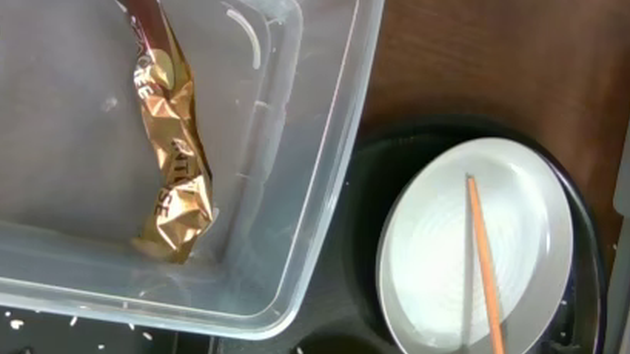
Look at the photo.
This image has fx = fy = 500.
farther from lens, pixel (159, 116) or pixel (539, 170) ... Pixel (539, 170).
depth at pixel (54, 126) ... 0.270 meters.
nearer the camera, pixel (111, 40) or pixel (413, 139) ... Pixel (111, 40).
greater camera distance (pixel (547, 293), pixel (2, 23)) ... Pixel (547, 293).
